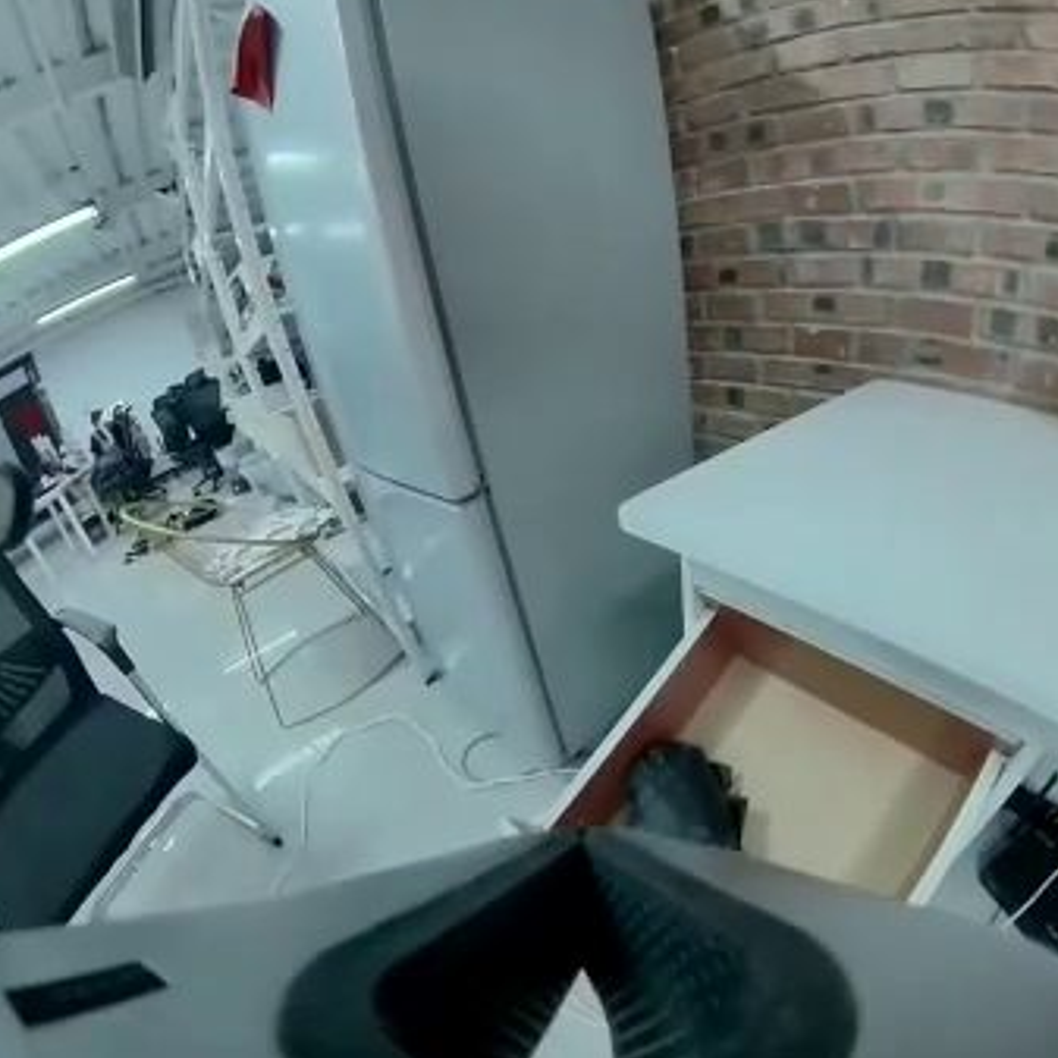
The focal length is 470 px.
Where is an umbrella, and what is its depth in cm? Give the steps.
Location: (692, 789)
Edges: (630, 780), (744, 804)
Apparent size = √((744 − 630)² + (804 − 780)²) = 116 px
Real size ≈ 11.0 cm
Distance = focal length × real size / apparent size = 470 × 11.0 / 116 = 44.6 cm
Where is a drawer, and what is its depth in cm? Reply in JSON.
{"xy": [846, 770], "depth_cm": 40.8}
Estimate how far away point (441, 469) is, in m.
0.59
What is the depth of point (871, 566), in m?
0.29
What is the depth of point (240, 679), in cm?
141.0
